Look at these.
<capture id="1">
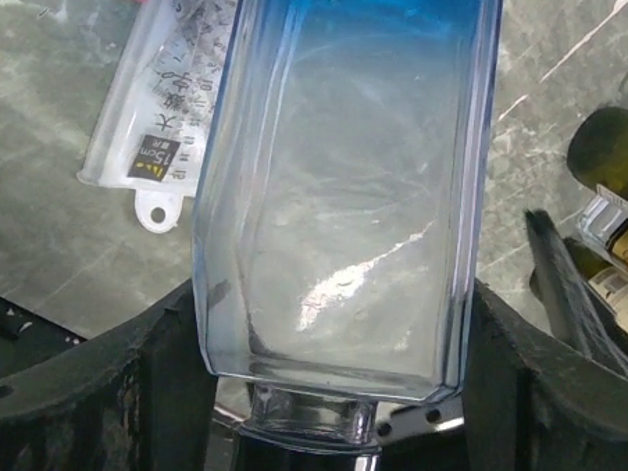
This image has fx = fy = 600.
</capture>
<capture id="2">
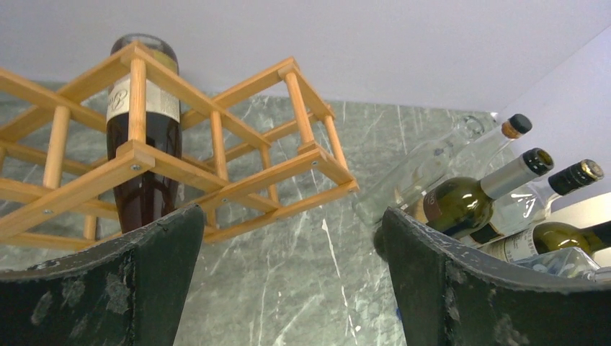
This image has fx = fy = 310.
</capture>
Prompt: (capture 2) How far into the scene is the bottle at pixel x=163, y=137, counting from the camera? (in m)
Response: 0.318

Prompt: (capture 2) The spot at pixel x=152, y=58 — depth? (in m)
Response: 0.296

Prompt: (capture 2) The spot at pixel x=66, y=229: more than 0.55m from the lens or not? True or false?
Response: false

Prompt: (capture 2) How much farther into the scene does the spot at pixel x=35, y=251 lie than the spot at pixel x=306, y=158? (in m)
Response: 0.088

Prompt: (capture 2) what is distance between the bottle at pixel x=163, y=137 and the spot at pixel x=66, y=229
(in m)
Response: 0.212

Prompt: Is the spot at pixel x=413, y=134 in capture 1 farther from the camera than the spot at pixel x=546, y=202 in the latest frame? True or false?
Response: false

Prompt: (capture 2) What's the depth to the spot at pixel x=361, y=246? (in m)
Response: 0.532

